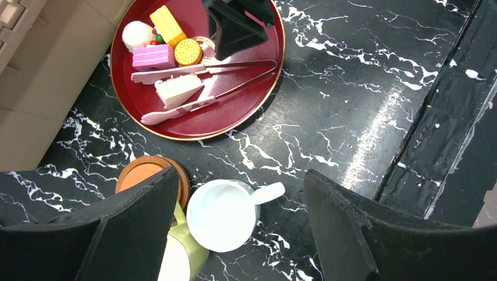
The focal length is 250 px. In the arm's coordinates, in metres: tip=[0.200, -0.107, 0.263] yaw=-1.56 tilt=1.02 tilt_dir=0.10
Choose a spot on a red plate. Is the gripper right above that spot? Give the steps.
Red plate: at (202, 124)
Where the gripper would land: (265, 176)
Offset right in the picture ≈ -0.103 m
Offset up in the picture ≈ 0.086 m
Picture right, in the arm's axes = (cos(yaw), sin(yaw)) = (cos(-1.56), sin(-1.56)) = (0.011, -1.000)
Picture up, in the arm's axes = (-sin(yaw), cos(yaw)) = (1.000, 0.011)
Move = offset right * picture right + offset up * picture up = -0.103 * (0.011, -1.000) + 0.086 * (1.000, 0.011) = (0.085, 0.104) m
Goal = tip + move = (0.200, -0.107) + (0.085, 0.104) = (0.285, -0.003) m
Distance to move = sqrt(0.085^2 + 0.104^2) = 0.134 m
Lined up (within 0.02 m)? 0.134 >= 0.02, so no
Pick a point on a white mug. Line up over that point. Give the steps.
White mug: at (223, 211)
Where the gripper would land: (265, 176)
Offset right in the picture ≈ -0.047 m
Offset up in the picture ≈ -0.042 m
Picture right, in the arm's axes = (cos(yaw), sin(yaw)) = (cos(-1.56), sin(-1.56)) = (0.011, -1.000)
Picture up, in the arm's axes = (-sin(yaw), cos(yaw)) = (1.000, 0.011)
Move = offset right * picture right + offset up * picture up = -0.047 * (0.011, -1.000) + (-0.042) * (1.000, 0.011) = (-0.043, 0.047) m
Goal = tip + move = (0.200, -0.107) + (-0.043, 0.047) = (0.157, -0.060) m
Distance to move = sqrt((-0.043)^2 + 0.047^2) = 0.064 m
Lined up before moving (within 0.02 m)? 0.064 >= 0.02, so no
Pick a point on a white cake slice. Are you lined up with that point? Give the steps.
White cake slice: at (176, 89)
Where the gripper would land: (265, 176)
Offset right in the picture ≈ -0.136 m
Offset up in the picture ≈ 0.135 m
Picture right, in the arm's axes = (cos(yaw), sin(yaw)) = (cos(-1.56), sin(-1.56)) = (0.011, -1.000)
Picture up, in the arm's axes = (-sin(yaw), cos(yaw)) = (1.000, 0.011)
Move = offset right * picture right + offset up * picture up = -0.136 * (0.011, -1.000) + 0.135 * (1.000, 0.011) = (0.134, 0.137) m
Goal = tip + move = (0.200, -0.107) + (0.134, 0.137) = (0.334, 0.030) m
Distance to move = sqrt(0.134^2 + 0.137^2) = 0.192 m
Lined up (within 0.02 m)? 0.192 >= 0.02, so no
